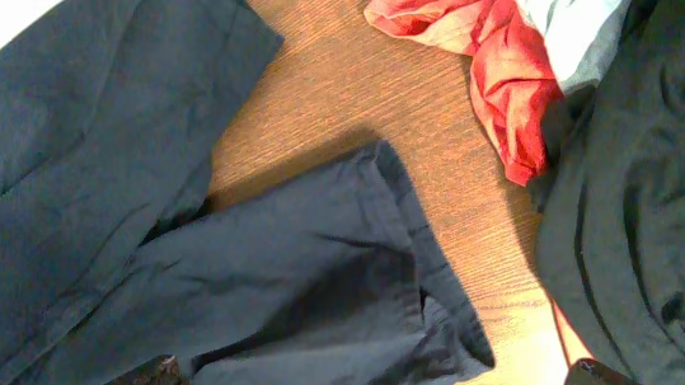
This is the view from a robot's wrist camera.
To look directly at the red garment near [474, 27], should a person facing the camera head-on turn right or left?
Answer: left
If the robot shifts sideways to the camera's right, does it go away from or toward the darker grey-black fabric near [661, 196]?
Answer: toward
Which vertical edge of the frame is not the closest one to the red garment near [474, 27], right or left?
Answer: left
